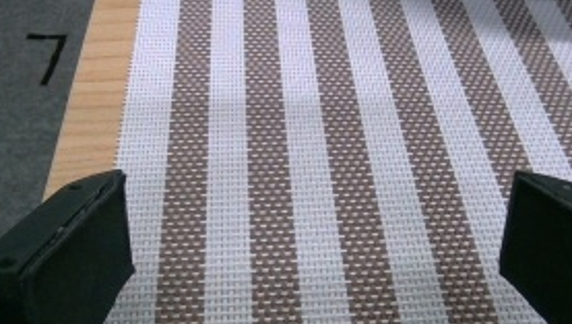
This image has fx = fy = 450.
Prompt: How far does the camera sit from the placemat @ 335,176?
Response: It's roughly 5 inches from the lens.

Prompt: In this picture, how far from the camera is the point at 151,19?
Response: 6 inches from the camera.

Prompt: Find the distance between the point at 263,145 and the camera.
Response: About 5 inches from the camera.

Prompt: Roughly how far is the point at 331,318 from the point at 546,112 in the actual scene?
Response: It's about 4 inches.

Prompt: The point at 387,9 is how far from the camera?
Response: Approximately 6 inches.

Prompt: Does the point at 331,318 or the point at 546,112 sit farther from the camera?
Response: That's the point at 546,112.

